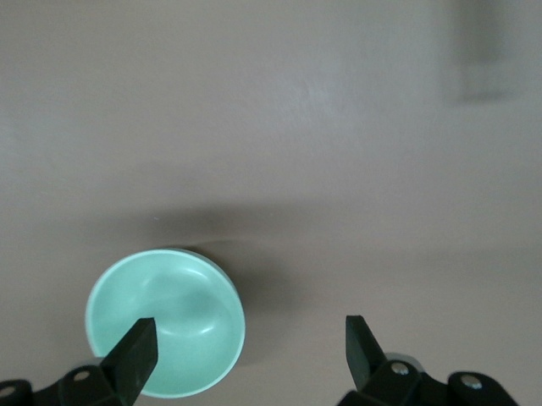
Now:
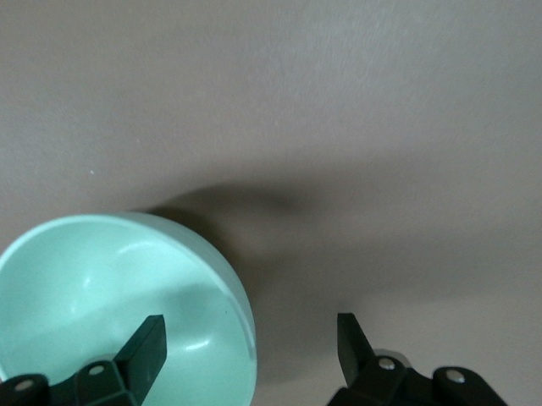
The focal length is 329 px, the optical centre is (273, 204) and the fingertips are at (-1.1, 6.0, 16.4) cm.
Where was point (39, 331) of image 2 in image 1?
[116, 315]
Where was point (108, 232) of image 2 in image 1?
[166, 258]
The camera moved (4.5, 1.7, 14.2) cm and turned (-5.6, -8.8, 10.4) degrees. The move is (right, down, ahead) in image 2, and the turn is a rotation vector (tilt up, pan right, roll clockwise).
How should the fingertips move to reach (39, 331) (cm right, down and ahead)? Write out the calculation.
Same point in image 1: (116, 315)
Lens distortion: small
With the camera's turn undone = (116, 315) rotated by (5.6, 8.8, -10.4) degrees = (195, 295)
Parallax in x = 195 - 39 = 156 px
Pixels from centre = 195 - 273 = -78 px
Depth = (focal length * move right - pixels from centre * move ahead) / parallax = (329 * 4.5 - (-78) * 14.2) / 156 = (1480.5 - (-1107.6)) / 156 = 2588.1 / 156 = 16.6 cm
Right of the camera ≈ -12.0 cm
Down from the camera ≈ 6.5 cm
Offset = (right, down, depth) - fingertips = (-12.0, 6.5, 16.6) - (-1.1, 6.0, 16.4) = (-10.9, 0.5, 0.2) cm
Between the fingers? no
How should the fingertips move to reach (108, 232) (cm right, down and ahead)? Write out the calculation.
Same point in image 1: (166, 258)
Lens distortion: small
With the camera's turn undone = (166, 258) rotated by (5.6, 8.8, -10.4) degrees = (228, 237)
Parallax in x = 228 - 108 = 120 px
Pixels from centre = 228 - 273 = -45 px
Depth = (focal length * move right - pixels from centre * move ahead) / parallax = (329 * 4.5 - (-45) * 14.2) / 120 = (1480.5 - (-639)) / 120 = 2119.5 / 120 = 17.7 cm
Right of the camera = (x - centre x) * depth / focal length = (108 - 273) * 17.7 / 329 = -8.9 cm
Down from the camera = (y - centre y) * depth / focal length = (232 - 204) * 17.7 / 329 = 1.5 cm
Offset = (right, down, depth) - fingertips = (-8.9, 1.5, 17.7) - (-1.1, 6.0, 16.4) = (-7.8, -4.5, 1.3) cm
Between the fingers? no
